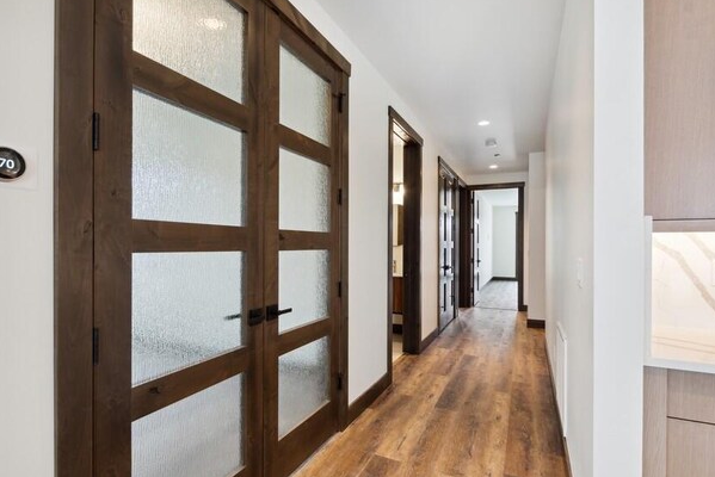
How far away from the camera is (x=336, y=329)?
2.48 meters

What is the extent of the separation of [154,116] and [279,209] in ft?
2.44

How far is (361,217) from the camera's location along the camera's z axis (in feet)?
9.23

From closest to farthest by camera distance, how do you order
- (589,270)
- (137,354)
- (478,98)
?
(137,354) → (589,270) → (478,98)

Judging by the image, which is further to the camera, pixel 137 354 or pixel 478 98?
pixel 478 98

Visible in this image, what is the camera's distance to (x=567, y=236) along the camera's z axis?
2.34 metres

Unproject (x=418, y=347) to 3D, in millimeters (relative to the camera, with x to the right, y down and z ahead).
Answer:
(667, 1197, 4260)

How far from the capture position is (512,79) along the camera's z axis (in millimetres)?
3186

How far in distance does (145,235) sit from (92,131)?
0.35m

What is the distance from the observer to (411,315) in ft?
13.9

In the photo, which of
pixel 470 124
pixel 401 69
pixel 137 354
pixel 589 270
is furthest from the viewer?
pixel 470 124

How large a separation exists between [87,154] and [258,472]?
1.52m

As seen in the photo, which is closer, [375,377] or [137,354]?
[137,354]

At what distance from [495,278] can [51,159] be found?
531 inches

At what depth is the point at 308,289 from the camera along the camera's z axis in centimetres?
225

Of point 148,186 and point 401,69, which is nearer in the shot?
point 148,186

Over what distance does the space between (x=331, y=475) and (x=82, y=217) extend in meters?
1.76

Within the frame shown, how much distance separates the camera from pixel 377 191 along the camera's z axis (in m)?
3.09

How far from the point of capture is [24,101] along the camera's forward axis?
97cm

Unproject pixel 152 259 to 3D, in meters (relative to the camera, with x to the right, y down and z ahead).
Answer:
(-0.70, 0.07, 1.34)

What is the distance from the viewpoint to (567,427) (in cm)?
217

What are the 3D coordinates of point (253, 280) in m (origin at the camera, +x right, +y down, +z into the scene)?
(-0.47, 0.19, 1.76)

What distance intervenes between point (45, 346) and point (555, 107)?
337cm
